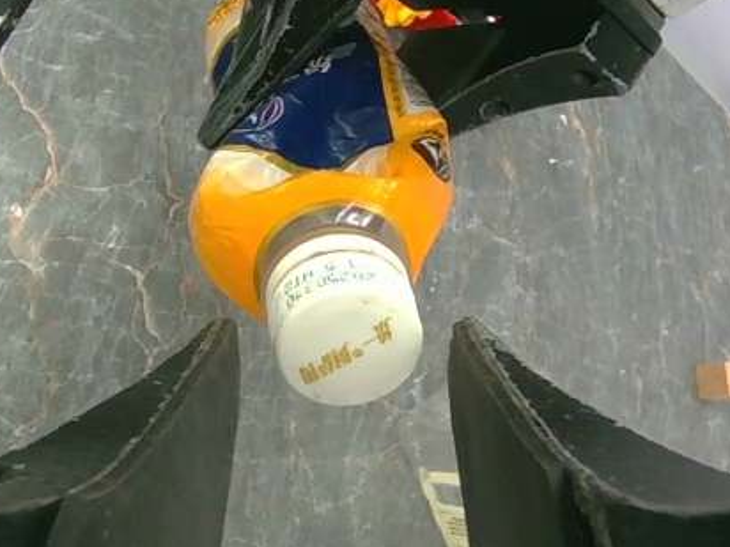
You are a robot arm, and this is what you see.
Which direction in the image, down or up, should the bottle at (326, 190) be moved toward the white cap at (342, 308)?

Down

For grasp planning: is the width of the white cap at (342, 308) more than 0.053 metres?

No

